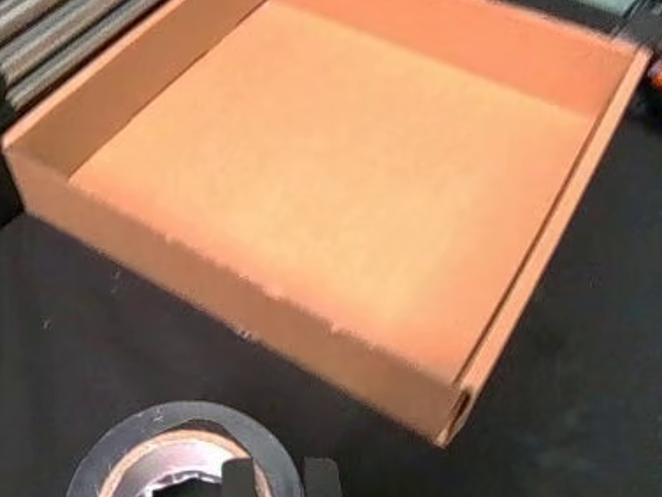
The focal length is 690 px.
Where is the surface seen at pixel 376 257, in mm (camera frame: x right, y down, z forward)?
(18, 4, 285)

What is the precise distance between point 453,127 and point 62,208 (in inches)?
7.27

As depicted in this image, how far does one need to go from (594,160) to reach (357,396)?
0.418ft

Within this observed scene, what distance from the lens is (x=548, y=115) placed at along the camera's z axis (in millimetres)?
350

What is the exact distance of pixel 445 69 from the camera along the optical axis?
36.7 centimetres

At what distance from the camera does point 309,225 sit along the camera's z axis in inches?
11.53

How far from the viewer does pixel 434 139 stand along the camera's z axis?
13.07 inches

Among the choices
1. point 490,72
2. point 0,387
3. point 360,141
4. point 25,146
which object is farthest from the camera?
point 490,72

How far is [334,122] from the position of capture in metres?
0.335

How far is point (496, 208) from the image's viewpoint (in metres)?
0.307

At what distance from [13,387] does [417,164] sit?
19.5 cm

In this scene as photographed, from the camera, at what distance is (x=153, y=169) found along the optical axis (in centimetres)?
30.7

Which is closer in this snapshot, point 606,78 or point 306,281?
point 306,281

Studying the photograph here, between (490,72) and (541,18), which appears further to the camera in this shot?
(490,72)

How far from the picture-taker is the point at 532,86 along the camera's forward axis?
14.01 inches

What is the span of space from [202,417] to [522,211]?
17.8 cm

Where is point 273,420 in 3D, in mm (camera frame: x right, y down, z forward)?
(-20, 60, 237)

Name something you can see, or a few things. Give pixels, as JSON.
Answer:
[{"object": "silver tape", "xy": [183, 424]}]
